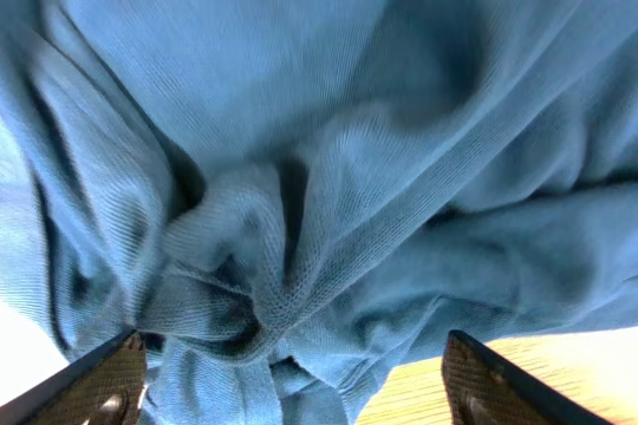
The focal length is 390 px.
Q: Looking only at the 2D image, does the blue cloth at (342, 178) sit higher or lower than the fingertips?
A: higher
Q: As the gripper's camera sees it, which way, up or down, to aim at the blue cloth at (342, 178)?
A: up
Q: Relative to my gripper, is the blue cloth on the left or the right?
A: right
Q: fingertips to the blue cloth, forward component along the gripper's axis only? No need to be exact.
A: 3 cm
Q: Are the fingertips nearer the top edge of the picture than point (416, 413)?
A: yes
